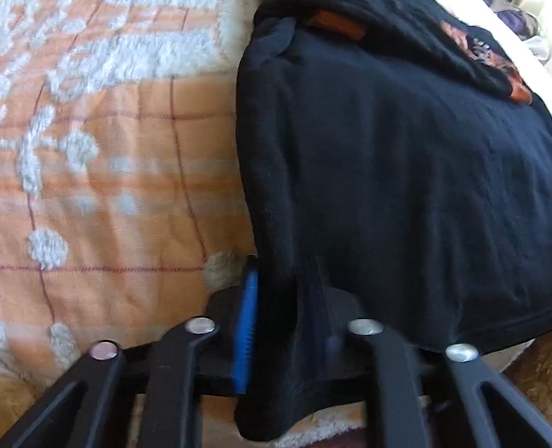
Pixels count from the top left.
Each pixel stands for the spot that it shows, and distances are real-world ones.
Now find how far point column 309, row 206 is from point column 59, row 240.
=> 0.11m
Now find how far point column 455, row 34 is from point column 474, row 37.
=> 0.08m
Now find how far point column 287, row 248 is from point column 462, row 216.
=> 0.12m
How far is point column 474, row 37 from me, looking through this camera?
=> 0.33m
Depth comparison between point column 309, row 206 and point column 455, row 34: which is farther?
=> point column 455, row 34
